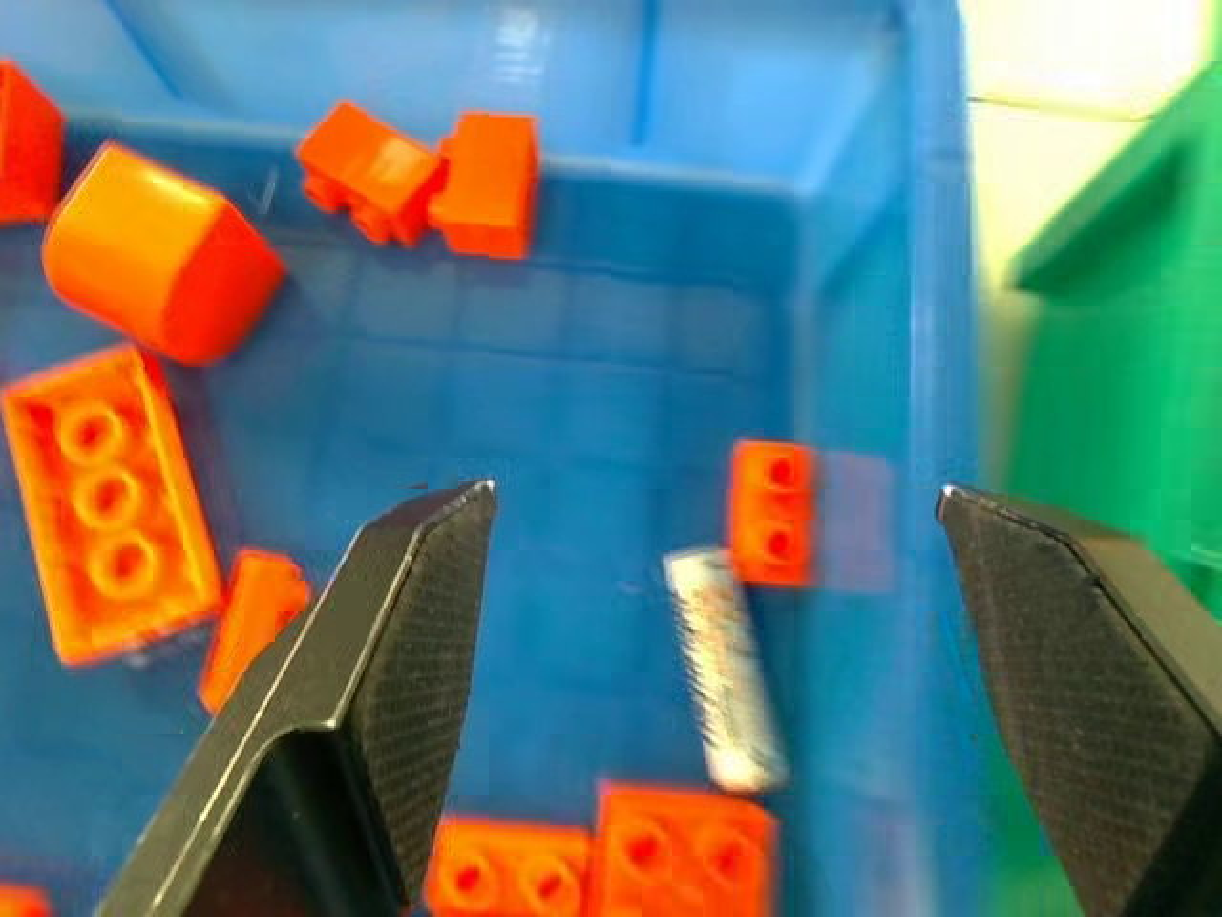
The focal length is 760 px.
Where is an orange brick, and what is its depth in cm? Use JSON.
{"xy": [125, 558], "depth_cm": 16.5}
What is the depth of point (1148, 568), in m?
0.072
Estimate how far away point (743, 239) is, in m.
0.197
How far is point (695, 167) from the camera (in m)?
0.196
